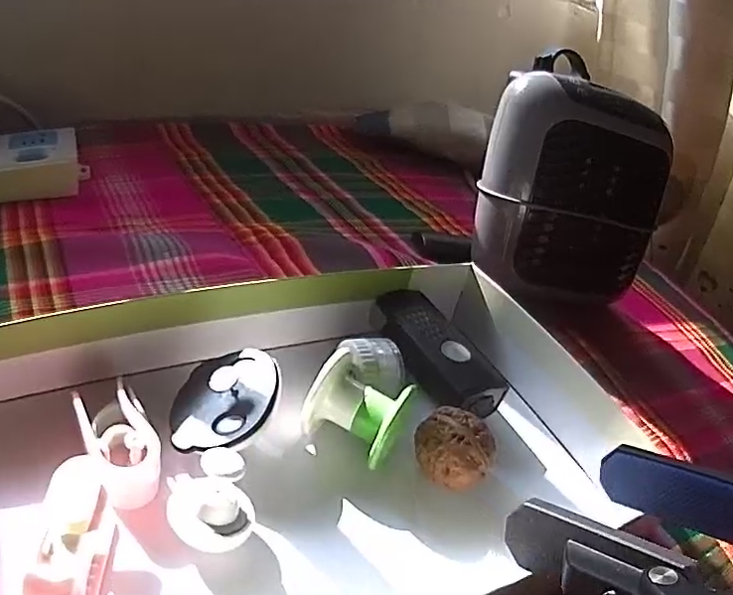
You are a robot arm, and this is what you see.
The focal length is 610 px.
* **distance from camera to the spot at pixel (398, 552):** 187 mm
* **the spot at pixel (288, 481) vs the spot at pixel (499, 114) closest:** the spot at pixel (288, 481)
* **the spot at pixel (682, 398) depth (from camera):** 326 mm
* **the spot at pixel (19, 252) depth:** 283 mm
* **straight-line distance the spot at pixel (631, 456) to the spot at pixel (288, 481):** 114 mm
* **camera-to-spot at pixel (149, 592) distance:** 151 mm
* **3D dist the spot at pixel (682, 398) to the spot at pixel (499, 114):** 187 mm
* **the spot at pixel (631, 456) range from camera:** 173 mm
